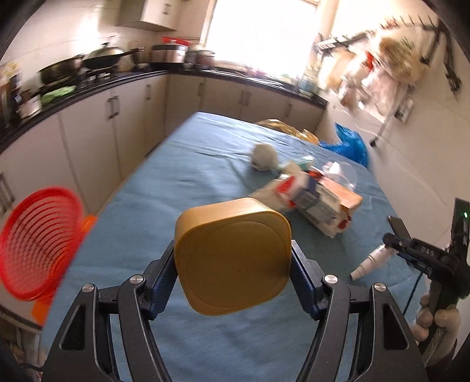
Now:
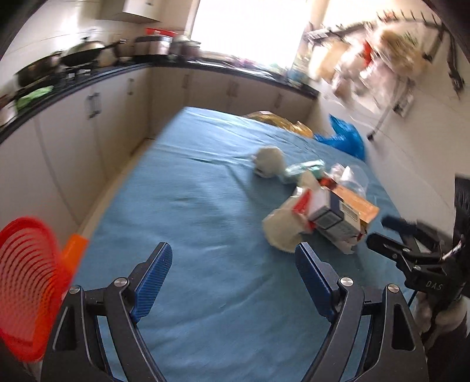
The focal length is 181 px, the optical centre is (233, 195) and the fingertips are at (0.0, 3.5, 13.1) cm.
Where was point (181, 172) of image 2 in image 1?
[187, 161]
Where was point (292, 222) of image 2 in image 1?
[274, 200]
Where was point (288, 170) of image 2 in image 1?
[281, 165]
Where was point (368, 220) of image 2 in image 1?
[349, 206]
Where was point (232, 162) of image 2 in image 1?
[232, 157]
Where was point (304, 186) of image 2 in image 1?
[289, 173]
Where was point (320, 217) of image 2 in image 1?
[299, 197]
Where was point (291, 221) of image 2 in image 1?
[273, 199]
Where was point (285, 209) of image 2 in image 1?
[268, 189]
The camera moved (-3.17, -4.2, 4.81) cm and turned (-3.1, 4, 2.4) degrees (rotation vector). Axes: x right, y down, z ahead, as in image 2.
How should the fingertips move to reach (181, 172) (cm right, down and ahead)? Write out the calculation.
In image 1: (187, 161)
Lens distortion: small
Without the rotation = (187, 161) rotated by (3.1, -4, -2.4) degrees = (171, 152)
Disparity in y = 152 − 172 = -20 px
Pixels from centre = 152 − 195 = -43 px
Depth = (focal length × move down − pixels from centre × move ahead) ÷ disparity = (181 × (-4.2) − (-43) × 4.81) ÷ (-20) = (-760.2 − (-206.83)) ÷ (-20) = -553.37 ÷ (-20) = 27.7 cm
Right of the camera ≈ -8.2 cm
Down from the camera ≈ -3.7 cm
Offset = (right, down, depth) − fingertips = (-8.2, -3.7, 27.7) − (0.0, 3.5, 13.1) = (-8.2, -7.2, 14.6) cm
Between the fingers? no
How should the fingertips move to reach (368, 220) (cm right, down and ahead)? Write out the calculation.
In image 1: (349, 206)
Lens distortion: too large to triangulate
Depth ≈ 21.9 cm
Right of the camera ≈ 20.6 cm
Down from the camera ≈ 3.8 cm
Offset = (right, down, depth) − fingertips = (20.6, 3.8, 21.9) − (0.0, 3.5, 13.1) = (20.6, 0.3, 8.8) cm
Between the fingers? no
